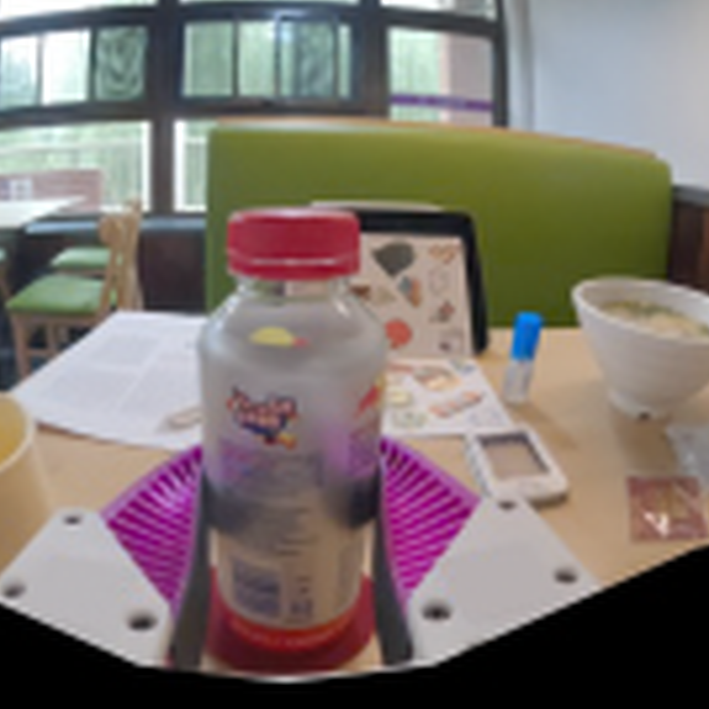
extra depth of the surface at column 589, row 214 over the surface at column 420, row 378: 637 mm
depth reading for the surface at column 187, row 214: 2726 mm
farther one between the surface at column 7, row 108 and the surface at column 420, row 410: the surface at column 7, row 108
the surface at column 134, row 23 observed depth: 2082 mm
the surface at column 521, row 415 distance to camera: 392 mm
